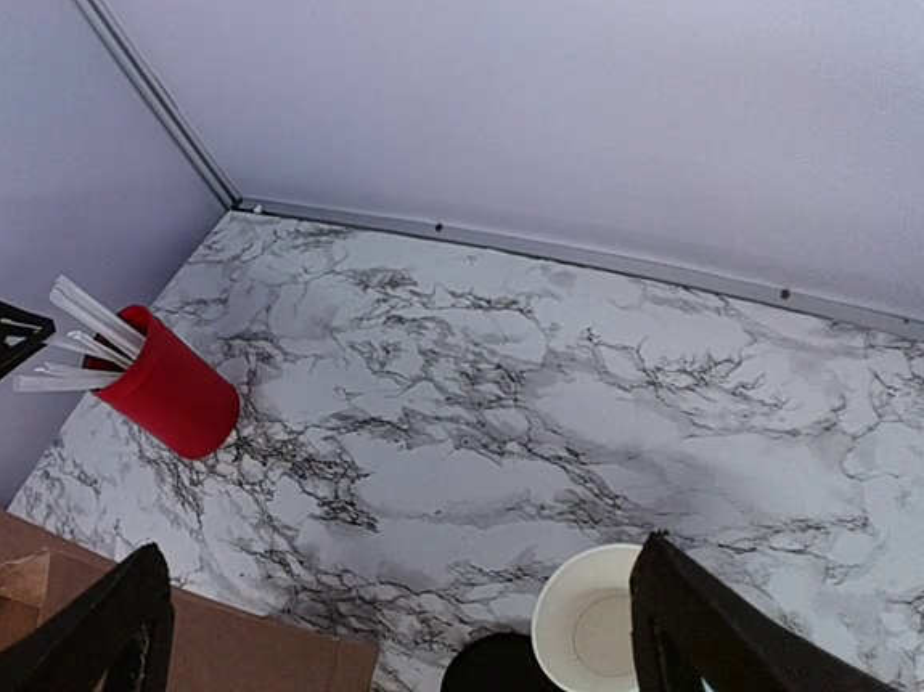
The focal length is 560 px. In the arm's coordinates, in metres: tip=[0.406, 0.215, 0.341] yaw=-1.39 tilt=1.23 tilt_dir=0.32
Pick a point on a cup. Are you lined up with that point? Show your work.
Cup: at (590, 631)
Going straight down, the gripper lands at: (550, 662)
Gap right in the image ~ 0.021 m
Gap up in the image ~ 0.022 m
Image right, in the arm's axes = (cos(yaw), sin(yaw)) = (cos(-1.39), sin(-1.39)) = (0.180, -0.984)
Image up, in the arm's axes = (-sin(yaw), cos(yaw)) = (0.984, 0.180)
Move = gap right * image right + gap up * image up = 0.021 * (0.180, -0.984) + 0.022 * (0.984, 0.180) = (0.025, -0.017) m
Target = tip + move = (0.406, 0.215) + (0.025, -0.017) = (0.431, 0.198) m
Distance to move = sqrt(0.025**2 + (-0.017)**2) = 0.030 m
Lined up (within 0.02 m)? 0.030 >= 0.02, so no
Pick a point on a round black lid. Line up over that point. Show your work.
Round black lid: at (498, 670)
Going straight down, the gripper lands at: (550, 662)
Gap right in the image ~ -0.044 m
Gap up in the image ~ 0.005 m
Image right, in the arm's axes = (cos(yaw), sin(yaw)) = (cos(-1.39), sin(-1.39)) = (0.180, -0.984)
Image up, in the arm's axes = (-sin(yaw), cos(yaw)) = (0.984, 0.180)
Move = gap right * image right + gap up * image up = -0.044 * (0.180, -0.984) + 0.005 * (0.984, 0.180) = (-0.003, 0.044) m
Target = tip + move = (0.406, 0.215) + (-0.003, 0.044) = (0.403, 0.259) m
Distance to move = sqrt((-0.003)**2 + 0.044**2) = 0.044 m
Lined up to begin with (within 0.02 m)? 0.044 >= 0.02, so no
